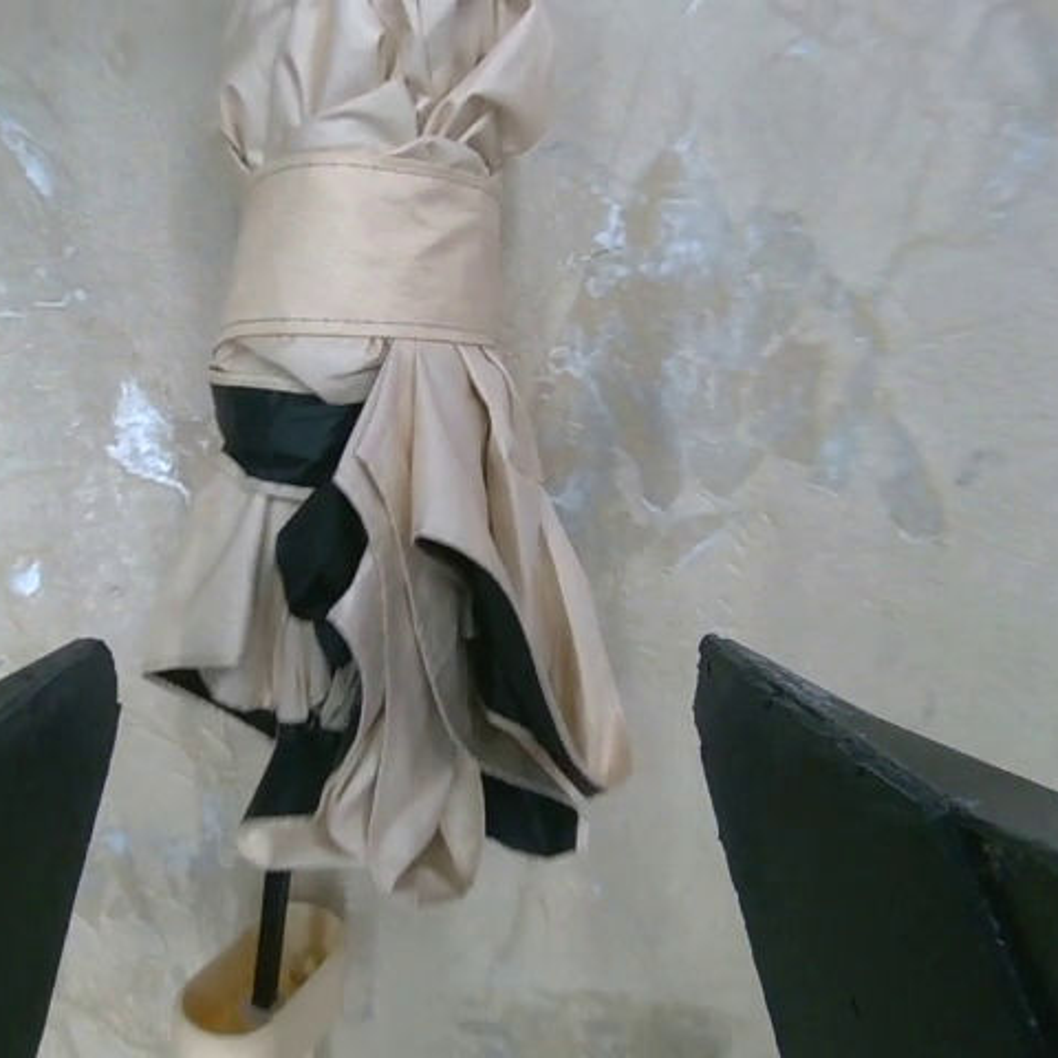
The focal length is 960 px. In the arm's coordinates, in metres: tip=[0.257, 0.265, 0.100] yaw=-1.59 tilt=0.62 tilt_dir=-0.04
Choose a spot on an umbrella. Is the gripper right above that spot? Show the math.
Umbrella: at (373, 618)
Going straight down, the gripper lands at: (402, 674)
Error right in the picture ≈ -0.005 m
Error up in the picture ≈ 0.012 m
Picture right, in the arm's axes = (cos(yaw), sin(yaw)) = (cos(-1.59), sin(-1.59)) = (-0.019, -1.000)
Picture up, in the arm's axes = (-sin(yaw), cos(yaw)) = (1.000, -0.019)
Move = error right · picture right + error up · picture up = -0.005 · (-0.019, -1.000) + 0.012 · (1.000, -0.019) = (0.012, 0.005) m
New position = tip + move = (0.257, 0.265) + (0.012, 0.005) = (0.269, 0.270) m
Length of the move = √(0.012² + 0.005²) = 0.013 m
Lined up (within 0.02 m)? 0.013 < 0.02, so yes
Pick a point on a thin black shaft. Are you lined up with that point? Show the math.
Thin black shaft: at (276, 891)
Going straight down, the gripper lands at: (402, 674)
Error right in the picture ≈ -0.030 m
Error up in the picture ≈ -0.072 m
Picture right, in the arm's axes = (cos(yaw), sin(yaw)) = (cos(-1.59), sin(-1.59)) = (-0.019, -1.000)
Picture up, in the arm's axes = (-sin(yaw), cos(yaw)) = (1.000, -0.019)
Move = error right · picture right + error up · picture up = -0.030 · (-0.019, -1.000) + (-0.072) · (1.000, -0.019) = (-0.071, 0.031) m
New position = tip + move = (0.257, 0.265) + (-0.071, 0.031) = (0.186, 0.296) m
Length of the move = √((-0.071)² + 0.031²) = 0.077 m
Lined up (within 0.02 m)? 0.077 ≥ 0.02, so no
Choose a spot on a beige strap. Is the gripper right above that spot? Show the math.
Beige strap: at (366, 254)
Going straight down, the gripper lands at: (402, 674)
Error right in the picture ≈ -0.006 m
Error up in the picture ≈ 0.070 m
Picture right, in the arm's axes = (cos(yaw), sin(yaw)) = (cos(-1.59), sin(-1.59)) = (-0.019, -1.000)
Picture up, in the arm's axes = (-sin(yaw), cos(yaw)) = (1.000, -0.019)
Move = error right · picture right + error up · picture up = -0.006 · (-0.019, -1.000) + 0.070 · (1.000, -0.019) = (0.070, 0.005) m
New position = tip + move = (0.257, 0.265) + (0.070, 0.005) = (0.327, 0.270) m
Length of the move = √(0.070² + 0.005²) = 0.070 m
Lined up (within 0.02 m)? 0.070 ≥ 0.02, so no
